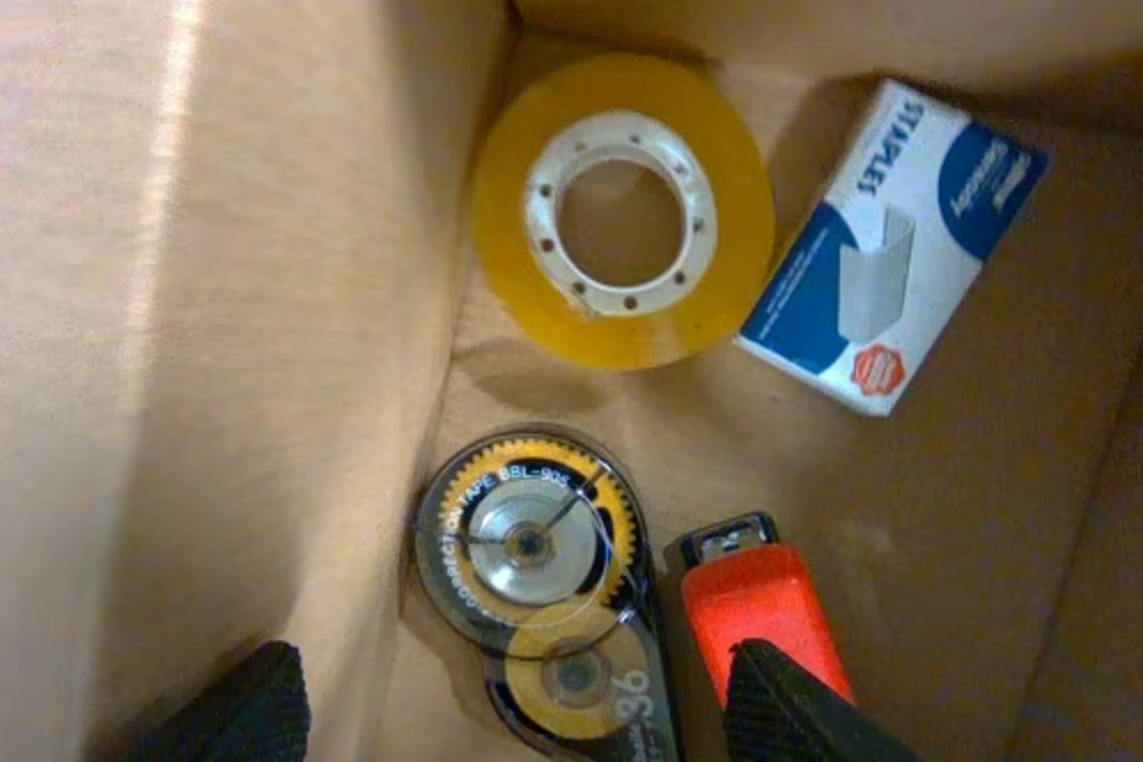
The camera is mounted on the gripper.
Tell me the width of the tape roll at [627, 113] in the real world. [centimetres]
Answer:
5.4
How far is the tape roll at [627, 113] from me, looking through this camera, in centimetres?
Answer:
13.5
